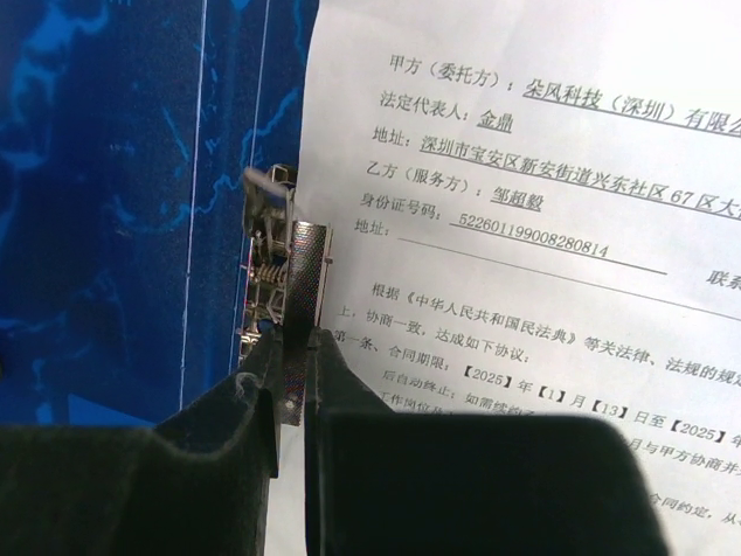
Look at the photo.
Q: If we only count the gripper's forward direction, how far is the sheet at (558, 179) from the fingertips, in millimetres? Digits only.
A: 21
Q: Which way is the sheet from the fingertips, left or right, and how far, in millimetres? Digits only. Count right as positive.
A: 69
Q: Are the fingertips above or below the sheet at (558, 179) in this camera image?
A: below
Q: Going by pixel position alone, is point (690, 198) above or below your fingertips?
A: above
